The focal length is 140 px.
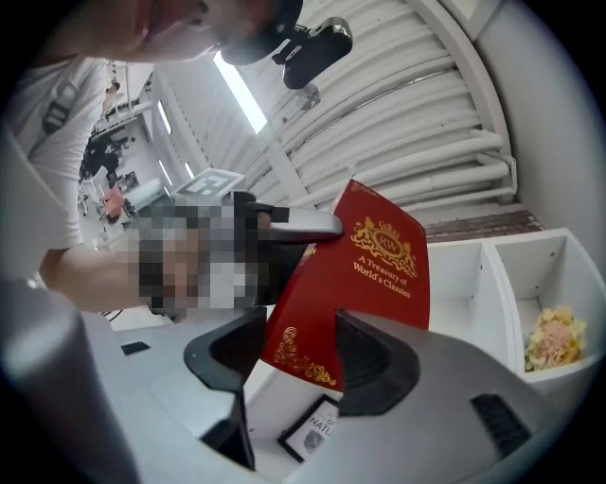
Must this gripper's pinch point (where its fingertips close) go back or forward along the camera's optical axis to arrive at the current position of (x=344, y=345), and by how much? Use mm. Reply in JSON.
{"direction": "back", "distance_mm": 30}

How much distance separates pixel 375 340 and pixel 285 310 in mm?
71

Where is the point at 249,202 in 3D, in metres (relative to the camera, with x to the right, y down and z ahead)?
(-0.051, -0.036, 0.130)

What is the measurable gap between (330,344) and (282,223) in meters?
0.112

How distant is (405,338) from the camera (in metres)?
0.047

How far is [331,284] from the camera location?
12.4 cm

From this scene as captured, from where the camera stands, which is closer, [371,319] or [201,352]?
[201,352]

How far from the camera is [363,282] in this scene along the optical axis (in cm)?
13.3

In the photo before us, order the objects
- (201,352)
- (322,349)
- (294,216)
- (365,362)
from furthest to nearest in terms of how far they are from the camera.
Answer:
(294,216) → (322,349) → (365,362) → (201,352)

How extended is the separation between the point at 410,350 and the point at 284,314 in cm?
8.6

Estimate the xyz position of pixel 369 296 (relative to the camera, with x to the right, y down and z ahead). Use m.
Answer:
(0.065, 0.055, 0.128)

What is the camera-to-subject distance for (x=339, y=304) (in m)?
0.118

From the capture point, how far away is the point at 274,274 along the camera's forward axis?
151 mm

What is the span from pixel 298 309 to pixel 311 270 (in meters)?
0.034

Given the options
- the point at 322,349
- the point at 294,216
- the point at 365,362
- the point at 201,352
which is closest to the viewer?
the point at 201,352

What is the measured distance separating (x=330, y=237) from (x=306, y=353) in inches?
4.12

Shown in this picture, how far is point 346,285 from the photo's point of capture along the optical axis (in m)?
0.127

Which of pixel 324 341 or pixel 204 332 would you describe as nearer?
pixel 204 332

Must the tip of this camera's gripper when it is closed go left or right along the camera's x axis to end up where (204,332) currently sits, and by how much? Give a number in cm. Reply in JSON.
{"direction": "left", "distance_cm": 3.6}

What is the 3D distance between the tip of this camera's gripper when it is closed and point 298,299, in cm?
0.8

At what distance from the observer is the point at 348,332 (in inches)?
2.82

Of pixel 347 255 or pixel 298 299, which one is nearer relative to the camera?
pixel 298 299

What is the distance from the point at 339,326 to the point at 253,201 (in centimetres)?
12.7

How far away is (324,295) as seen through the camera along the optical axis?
0.386ft

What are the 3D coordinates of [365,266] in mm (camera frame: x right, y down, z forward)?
(66, 27, 144)

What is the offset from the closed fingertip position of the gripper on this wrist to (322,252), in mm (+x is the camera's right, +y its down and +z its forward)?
(25, -41, 29)

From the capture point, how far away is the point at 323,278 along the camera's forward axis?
123 mm
